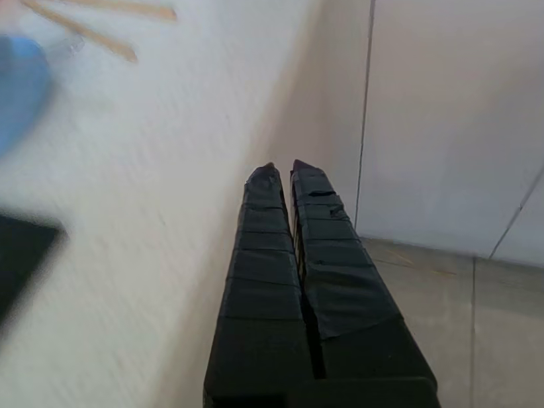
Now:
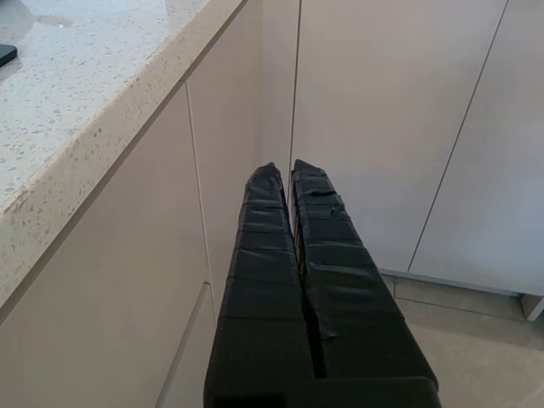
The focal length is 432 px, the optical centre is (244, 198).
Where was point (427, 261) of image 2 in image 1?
[516, 245]
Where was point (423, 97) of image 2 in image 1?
[523, 91]
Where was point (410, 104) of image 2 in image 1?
[506, 98]
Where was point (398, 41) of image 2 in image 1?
[494, 33]
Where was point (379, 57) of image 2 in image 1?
[469, 51]
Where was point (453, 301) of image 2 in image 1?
[541, 282]
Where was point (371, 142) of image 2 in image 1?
[455, 137]
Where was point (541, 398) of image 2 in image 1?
out of view
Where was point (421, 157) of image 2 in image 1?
[514, 152]
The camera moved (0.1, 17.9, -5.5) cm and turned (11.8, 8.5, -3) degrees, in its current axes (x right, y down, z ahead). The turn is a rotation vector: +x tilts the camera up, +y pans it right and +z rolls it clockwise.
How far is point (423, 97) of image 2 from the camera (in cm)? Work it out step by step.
Match in image 1: (523, 91)
Lens distortion: small
Corrected for the turn = (523, 91) rotated by (-11.8, -8.5, 3) degrees = (436, 198)
Shift in y = 198 - 97 = 101 px
Pixels from centre = 198 - 198 = 0 px
Depth = (focal length * move down - pixels from centre * move ahead) / shift = (432 * 17.9 - 0 * (-5.5)) / 101 = (7732.8 - 0) / 101 = 7732.8 / 101 = 76.6 cm
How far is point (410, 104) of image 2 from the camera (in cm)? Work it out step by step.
Match in image 1: (506, 98)
Lens distortion: small
Corrected for the turn = (506, 98) rotated by (-11.8, -8.5, 3) degrees = (423, 204)
Shift in y = 204 - 104 = 100 px
Pixels from centre = 204 - 198 = 6 px
Depth = (focal length * move down - pixels from centre * move ahead) / shift = (432 * 17.9 - 6 * (-5.5)) / 100 = (7732.8 - (-33)) / 100 = 7765.8 / 100 = 77.7 cm
